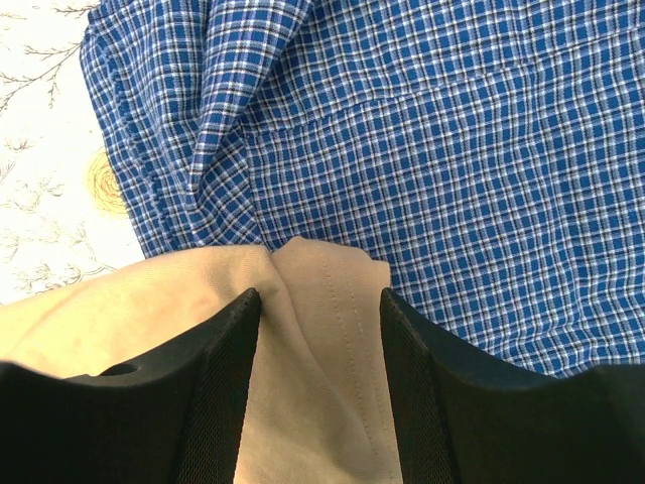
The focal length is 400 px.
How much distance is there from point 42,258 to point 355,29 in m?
0.187

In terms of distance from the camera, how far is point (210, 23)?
0.143m

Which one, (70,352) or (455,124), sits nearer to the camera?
(455,124)

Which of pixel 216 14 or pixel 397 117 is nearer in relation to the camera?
pixel 216 14

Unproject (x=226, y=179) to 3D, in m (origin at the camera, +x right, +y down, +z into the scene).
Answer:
(-0.039, -0.027, 0.158)

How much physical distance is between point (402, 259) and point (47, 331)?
168 millimetres

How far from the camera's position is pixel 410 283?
0.549 feet

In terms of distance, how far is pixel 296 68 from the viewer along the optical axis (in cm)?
16.3

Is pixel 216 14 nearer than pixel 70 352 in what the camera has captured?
Yes

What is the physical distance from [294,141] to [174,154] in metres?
0.049

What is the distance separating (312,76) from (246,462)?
6.37 inches

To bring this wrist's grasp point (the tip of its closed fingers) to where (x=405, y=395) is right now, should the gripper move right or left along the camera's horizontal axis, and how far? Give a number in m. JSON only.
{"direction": "right", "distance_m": 0.022}

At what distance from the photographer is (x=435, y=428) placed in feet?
0.240

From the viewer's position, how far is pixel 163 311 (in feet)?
0.558

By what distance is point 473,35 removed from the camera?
0.155m

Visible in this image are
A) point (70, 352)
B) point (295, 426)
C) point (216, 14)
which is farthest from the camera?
point (70, 352)

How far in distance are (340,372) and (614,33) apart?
173 millimetres

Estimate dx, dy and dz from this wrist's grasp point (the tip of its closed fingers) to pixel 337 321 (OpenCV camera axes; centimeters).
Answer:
(0.7, 1.2, 1.4)

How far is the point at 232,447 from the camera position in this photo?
0.335 ft

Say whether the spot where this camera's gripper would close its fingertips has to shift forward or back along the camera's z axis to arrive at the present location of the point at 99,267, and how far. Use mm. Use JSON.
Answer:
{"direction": "forward", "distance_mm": 50}

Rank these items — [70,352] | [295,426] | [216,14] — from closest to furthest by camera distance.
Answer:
1. [216,14]
2. [295,426]
3. [70,352]

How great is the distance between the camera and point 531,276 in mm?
165

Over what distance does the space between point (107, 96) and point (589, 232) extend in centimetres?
21.9

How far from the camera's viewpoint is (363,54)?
160 millimetres

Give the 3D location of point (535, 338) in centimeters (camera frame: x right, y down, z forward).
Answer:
(9.0, 3.9, 16.7)

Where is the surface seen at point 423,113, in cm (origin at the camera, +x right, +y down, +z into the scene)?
(4.1, -5.4, 16.1)

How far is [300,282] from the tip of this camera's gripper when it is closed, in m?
0.017
